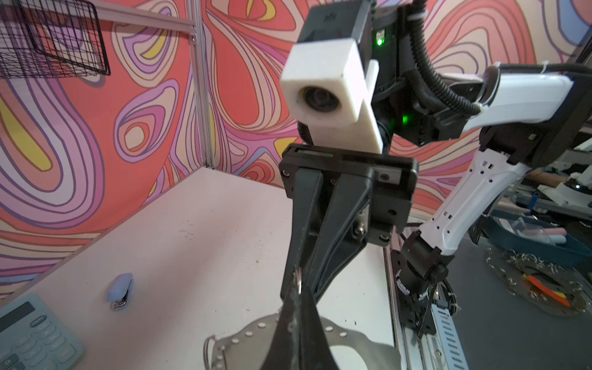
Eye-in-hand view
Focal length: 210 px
- Give me the range from the camera to the spot at <444, 253>.
- around 413 millimetres
- the spot at <224, 99> further than 1000 millimetres from cam
Answer yes or no.
- no
- What is the direct line distance between the spot at <194, 275> and the spot at <224, 99>?
- around 567 millimetres
- I want to know how far the spot at <112, 223> is from the camera.
- around 567 millimetres
- What's the depth of the spot at <169, 30> in this frame?
- around 602 millimetres
- Depth reading at the spot at <194, 275>?
- around 467 millimetres
- Now find how far the spot at <444, 253> is from the spot at <112, 223>.
- around 817 millimetres
